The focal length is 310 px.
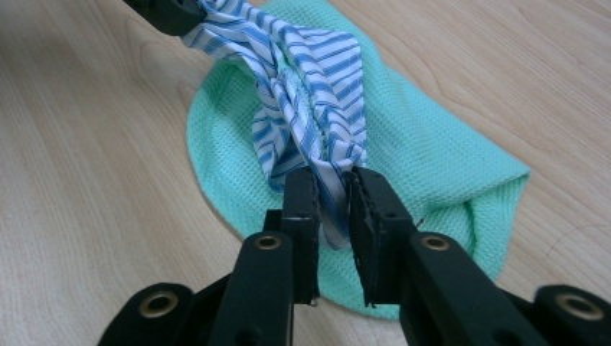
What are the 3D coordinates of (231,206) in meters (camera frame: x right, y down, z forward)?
(-0.035, 0.016, 0.149)

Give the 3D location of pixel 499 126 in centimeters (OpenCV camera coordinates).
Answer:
(11.2, -2.7, 18.0)

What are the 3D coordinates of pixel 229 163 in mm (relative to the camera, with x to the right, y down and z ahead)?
(-39, -5, 161)

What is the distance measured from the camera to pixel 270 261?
0.063 m

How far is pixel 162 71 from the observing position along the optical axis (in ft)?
0.617

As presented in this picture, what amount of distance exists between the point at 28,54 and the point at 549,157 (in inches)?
12.23

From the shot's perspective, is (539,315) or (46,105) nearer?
(539,315)

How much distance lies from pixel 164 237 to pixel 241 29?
0.318 feet

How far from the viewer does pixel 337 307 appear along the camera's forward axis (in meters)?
0.133

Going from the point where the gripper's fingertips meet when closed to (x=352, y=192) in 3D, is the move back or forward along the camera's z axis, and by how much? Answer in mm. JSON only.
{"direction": "back", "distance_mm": 20}

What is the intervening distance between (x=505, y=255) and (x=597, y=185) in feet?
0.236

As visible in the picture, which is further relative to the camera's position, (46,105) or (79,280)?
(46,105)

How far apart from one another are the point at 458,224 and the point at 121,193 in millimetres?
163

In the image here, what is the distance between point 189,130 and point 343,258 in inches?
4.12

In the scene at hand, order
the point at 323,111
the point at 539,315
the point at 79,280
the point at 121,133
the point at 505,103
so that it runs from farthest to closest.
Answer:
the point at 505,103 > the point at 121,133 > the point at 79,280 > the point at 323,111 > the point at 539,315

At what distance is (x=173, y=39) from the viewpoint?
0.200 metres

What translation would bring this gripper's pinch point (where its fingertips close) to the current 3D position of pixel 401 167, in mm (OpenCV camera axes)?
(35, -9, 31)

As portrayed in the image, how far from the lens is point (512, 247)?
148 mm

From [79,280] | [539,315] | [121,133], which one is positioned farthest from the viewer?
[121,133]

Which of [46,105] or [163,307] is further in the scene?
[46,105]

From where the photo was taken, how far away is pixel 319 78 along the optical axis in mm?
116

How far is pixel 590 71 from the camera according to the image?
20.2 cm

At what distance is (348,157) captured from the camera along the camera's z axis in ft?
0.328

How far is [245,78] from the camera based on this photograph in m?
0.183

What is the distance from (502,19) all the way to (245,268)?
0.255m

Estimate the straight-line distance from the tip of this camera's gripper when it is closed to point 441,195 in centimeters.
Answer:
6.1

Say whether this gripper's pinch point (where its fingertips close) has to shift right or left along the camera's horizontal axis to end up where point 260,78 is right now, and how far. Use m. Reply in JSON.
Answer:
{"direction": "left", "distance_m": 0.026}
